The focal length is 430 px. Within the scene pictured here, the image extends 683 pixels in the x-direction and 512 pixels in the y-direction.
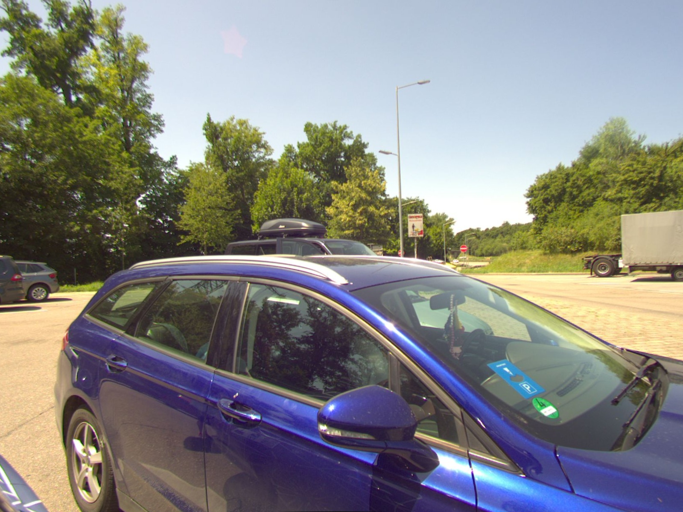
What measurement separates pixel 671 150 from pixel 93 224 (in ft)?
164

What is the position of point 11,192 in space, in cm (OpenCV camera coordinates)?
(-1834, -342, 2340)

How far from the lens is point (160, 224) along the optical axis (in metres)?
41.0

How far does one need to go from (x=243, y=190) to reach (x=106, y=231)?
2453cm

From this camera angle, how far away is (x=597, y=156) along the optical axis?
48.1m

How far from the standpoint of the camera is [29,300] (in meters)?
15.5

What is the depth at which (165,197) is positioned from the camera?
38.4m

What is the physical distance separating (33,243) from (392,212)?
22.3 metres

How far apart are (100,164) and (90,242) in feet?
17.5

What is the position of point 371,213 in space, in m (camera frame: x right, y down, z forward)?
(1.65, -2.34, 23.91)

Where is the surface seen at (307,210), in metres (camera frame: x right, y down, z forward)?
(-2.92, -3.69, 35.88)

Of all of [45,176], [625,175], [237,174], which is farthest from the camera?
[237,174]

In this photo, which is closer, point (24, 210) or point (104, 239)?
point (24, 210)

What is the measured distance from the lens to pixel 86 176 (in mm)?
26519

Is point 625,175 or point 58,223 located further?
point 625,175

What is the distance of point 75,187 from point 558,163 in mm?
46974

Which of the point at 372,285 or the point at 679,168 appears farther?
the point at 679,168

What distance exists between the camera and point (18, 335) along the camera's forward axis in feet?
28.1

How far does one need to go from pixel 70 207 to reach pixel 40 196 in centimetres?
204

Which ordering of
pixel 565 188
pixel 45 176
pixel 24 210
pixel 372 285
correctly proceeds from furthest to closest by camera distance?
pixel 565 188 → pixel 45 176 → pixel 24 210 → pixel 372 285

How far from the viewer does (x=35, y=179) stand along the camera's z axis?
2429 centimetres

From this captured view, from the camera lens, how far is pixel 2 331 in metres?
9.10

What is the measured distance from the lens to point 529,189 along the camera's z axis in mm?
49902
